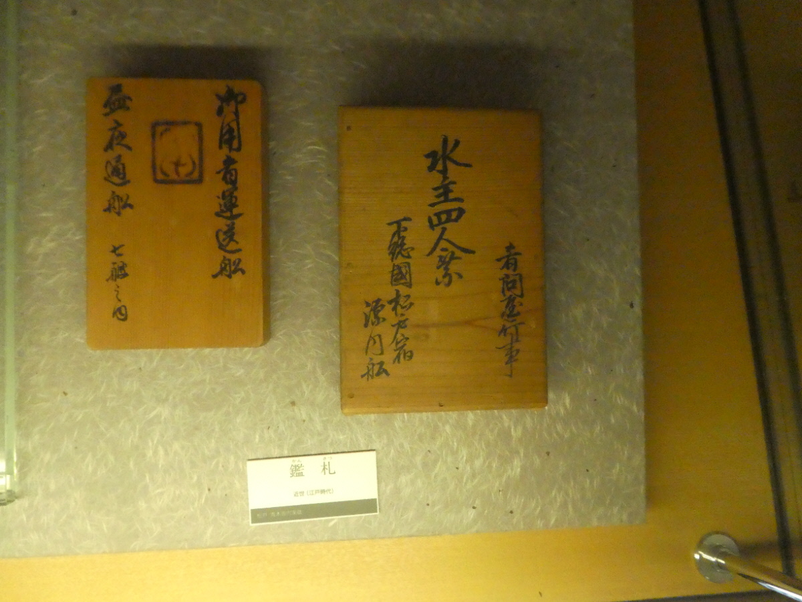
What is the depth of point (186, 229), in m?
0.410
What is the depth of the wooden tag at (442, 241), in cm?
42.8
